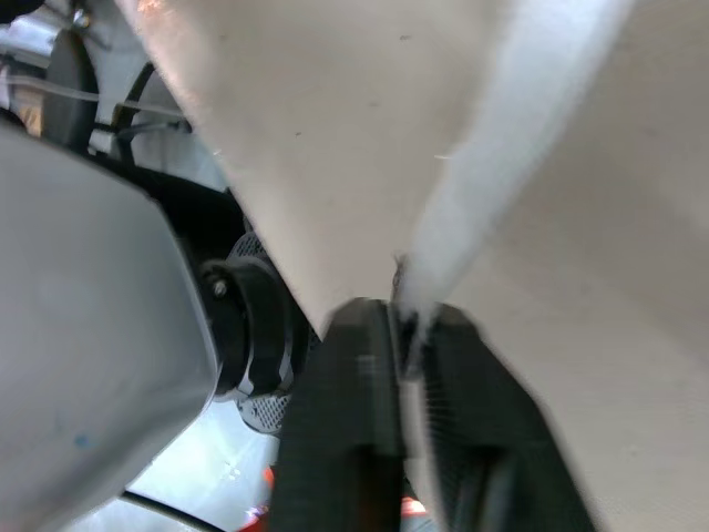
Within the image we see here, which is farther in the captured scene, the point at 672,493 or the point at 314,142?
the point at 314,142

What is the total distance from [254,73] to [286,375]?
15.9cm

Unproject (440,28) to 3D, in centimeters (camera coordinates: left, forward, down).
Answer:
(-2.4, 11.9, -6.6)

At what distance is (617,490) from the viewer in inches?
3.36

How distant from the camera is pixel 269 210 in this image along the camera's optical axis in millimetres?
166

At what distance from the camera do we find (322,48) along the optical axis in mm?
150

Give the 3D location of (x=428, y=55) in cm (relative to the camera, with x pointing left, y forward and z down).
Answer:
(-2.0, 12.1, -5.9)

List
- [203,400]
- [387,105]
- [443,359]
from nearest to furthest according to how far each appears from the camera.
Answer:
1. [443,359]
2. [387,105]
3. [203,400]

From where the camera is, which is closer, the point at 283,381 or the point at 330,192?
the point at 330,192

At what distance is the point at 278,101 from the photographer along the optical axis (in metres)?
0.17

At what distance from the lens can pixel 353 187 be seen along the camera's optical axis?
13.7 centimetres

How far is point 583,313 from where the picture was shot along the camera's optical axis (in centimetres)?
9.0

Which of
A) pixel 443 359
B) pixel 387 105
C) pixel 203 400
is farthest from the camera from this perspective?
pixel 203 400

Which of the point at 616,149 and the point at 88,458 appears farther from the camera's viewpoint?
the point at 88,458

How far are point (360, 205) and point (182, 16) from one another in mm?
171

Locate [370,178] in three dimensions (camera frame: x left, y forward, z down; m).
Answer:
(-0.005, 0.133, -0.027)

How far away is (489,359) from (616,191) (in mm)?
45

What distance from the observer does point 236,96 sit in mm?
185

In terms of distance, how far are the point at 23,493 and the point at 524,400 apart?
0.555 ft

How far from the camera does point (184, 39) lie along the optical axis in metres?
0.22

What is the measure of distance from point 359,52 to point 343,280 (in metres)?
0.07

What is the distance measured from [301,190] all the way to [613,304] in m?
0.10

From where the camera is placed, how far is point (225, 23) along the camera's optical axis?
7.66 inches
